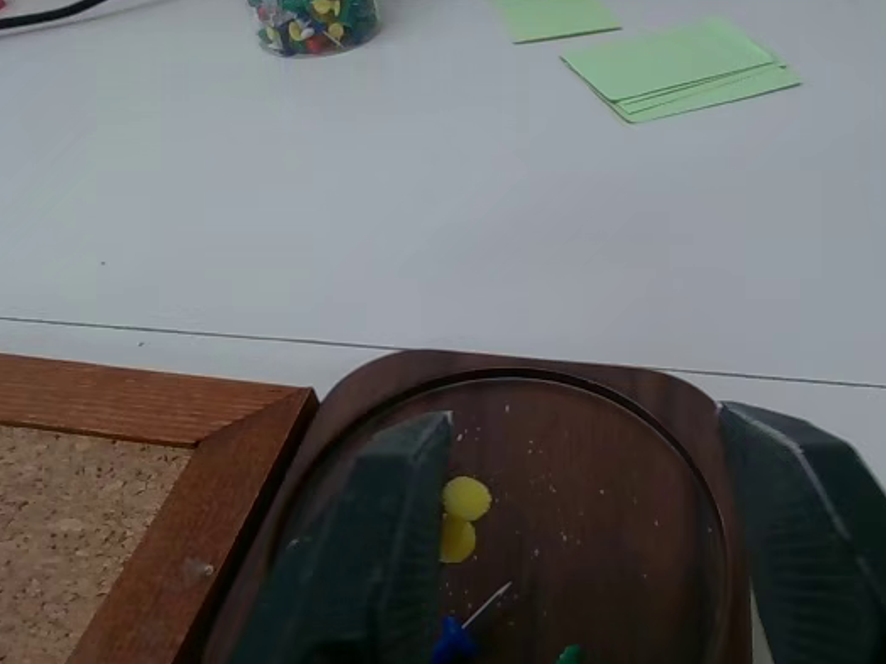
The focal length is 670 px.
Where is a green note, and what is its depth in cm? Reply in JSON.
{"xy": [550, 9], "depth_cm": 35.2}
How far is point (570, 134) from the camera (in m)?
0.260
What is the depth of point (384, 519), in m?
0.069
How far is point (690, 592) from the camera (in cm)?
12.3
